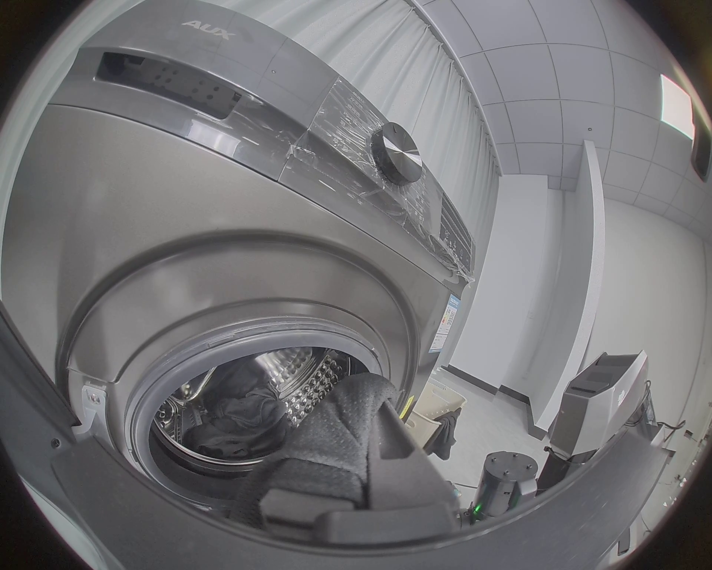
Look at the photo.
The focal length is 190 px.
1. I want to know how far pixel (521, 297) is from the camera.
Looks like 1.787 meters.
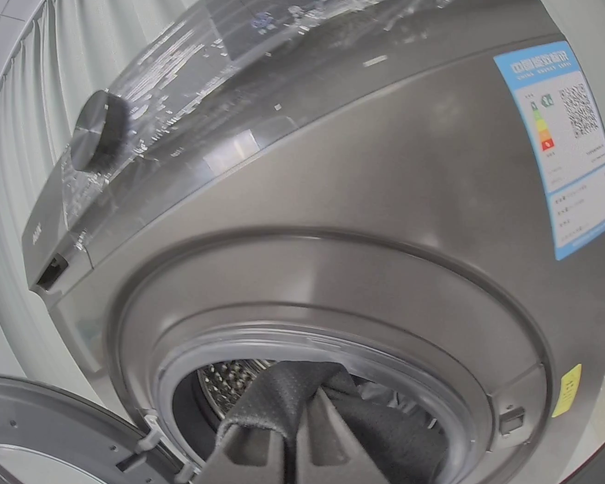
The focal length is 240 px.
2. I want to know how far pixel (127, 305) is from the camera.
Looks like 0.175 meters.
